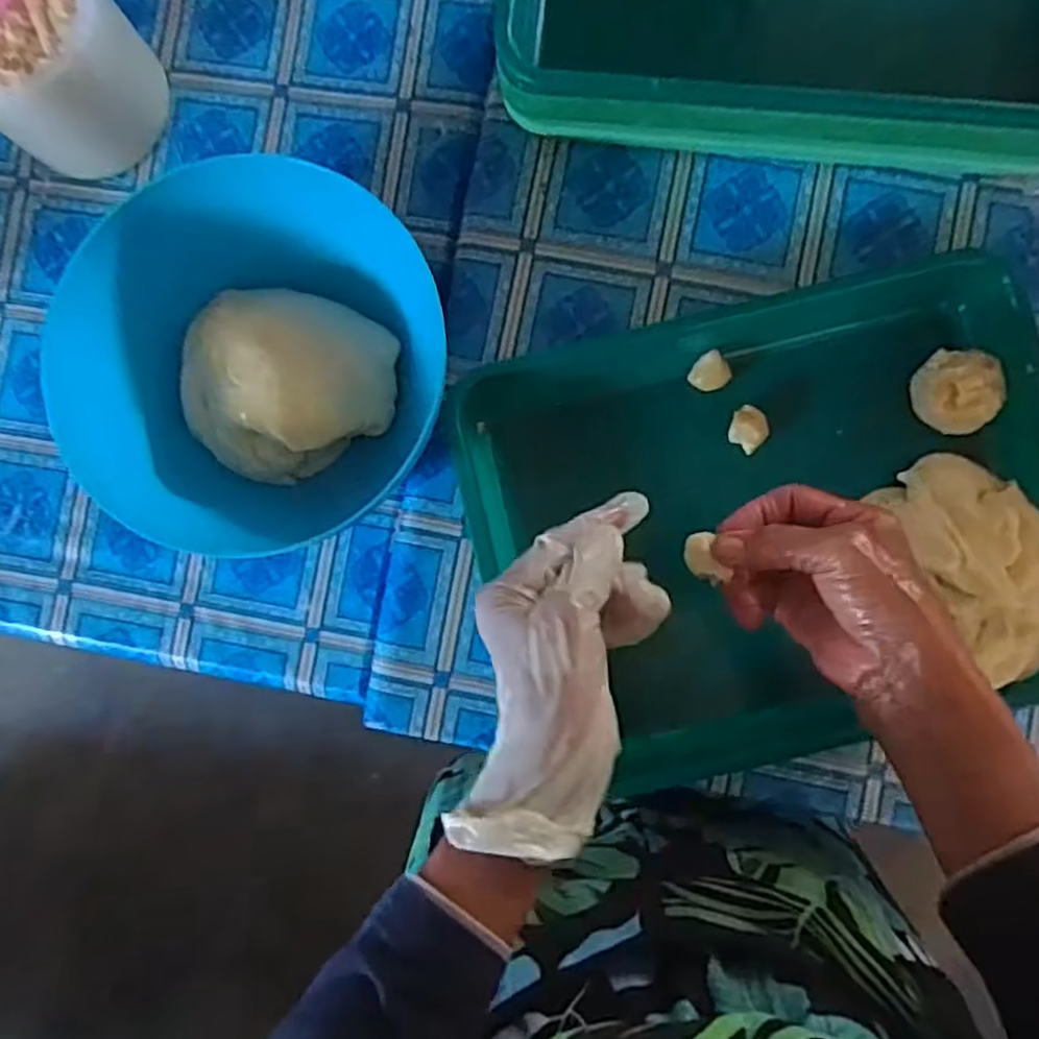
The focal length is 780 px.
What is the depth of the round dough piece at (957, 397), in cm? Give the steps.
Edge pixels: (908, 392), (1006, 392)
True span ≈ 6.1 cm
Apparent span = 1006 - 908 = 98 px
Depth = focal length * true span / apparent span = 780 * 6.1 / 98 = 48.6 cm
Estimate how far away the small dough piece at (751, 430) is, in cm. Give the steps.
Edge pixels: (760, 410), (734, 445)
True span ≈ 2.9 cm
Apparent span = sqrt((760 - 734)^2 + (445 - 410)^2) = 44 px
Depth = focal length * true span / apparent span = 780 * 2.9 / 44 = 51.4 cm
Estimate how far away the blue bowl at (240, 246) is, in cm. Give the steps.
Edge pixels: (39, 354), (446, 354)
True span ≈ 27.1 cm
Apparent span = 446 - 39 = 407 px
Depth = focal length * true span / apparent span = 780 * 27.1 / 407 = 51.9 cm
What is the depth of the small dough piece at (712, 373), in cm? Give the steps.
Edge pixels: (691, 386), (722, 354)
True span ≈ 2.9 cm
Apparent span = sqrt((722 - 691)^2 + (386 - 354)^2) = 45 px
Depth = focal length * true span / apparent span = 780 * 2.9 / 45 = 50.3 cm
